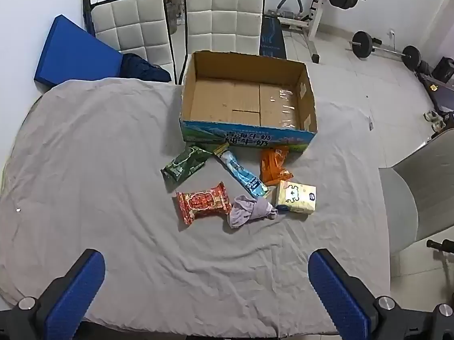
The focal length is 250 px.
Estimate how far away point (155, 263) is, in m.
0.464
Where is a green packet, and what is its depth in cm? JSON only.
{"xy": [192, 159], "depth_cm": 54.0}
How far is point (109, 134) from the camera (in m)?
0.588
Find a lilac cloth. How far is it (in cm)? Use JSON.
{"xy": [245, 208], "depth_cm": 48.3}
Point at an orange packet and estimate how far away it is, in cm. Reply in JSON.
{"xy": [272, 159], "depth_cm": 54.5}
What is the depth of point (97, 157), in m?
0.561
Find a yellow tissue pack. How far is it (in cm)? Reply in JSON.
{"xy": [294, 197], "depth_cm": 49.9}
